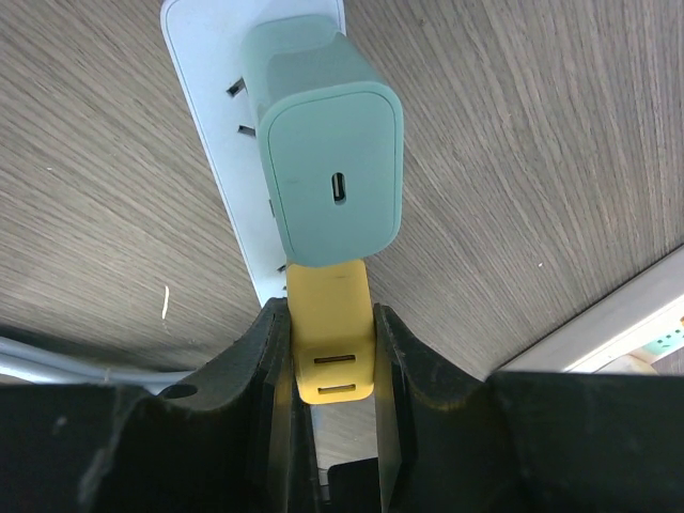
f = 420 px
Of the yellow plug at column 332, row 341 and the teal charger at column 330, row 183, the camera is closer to the teal charger.
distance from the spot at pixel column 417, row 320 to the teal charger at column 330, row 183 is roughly 18.1 cm
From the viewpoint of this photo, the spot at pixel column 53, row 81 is 12.2 cm away.
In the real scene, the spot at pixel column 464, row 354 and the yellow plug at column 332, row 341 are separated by 20.7 cm, point to point.
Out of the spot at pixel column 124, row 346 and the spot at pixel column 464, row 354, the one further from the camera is the spot at pixel column 464, row 354.
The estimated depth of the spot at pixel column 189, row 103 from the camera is 13.3 cm.
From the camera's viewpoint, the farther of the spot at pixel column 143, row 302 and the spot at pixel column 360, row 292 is the spot at pixel column 143, row 302.
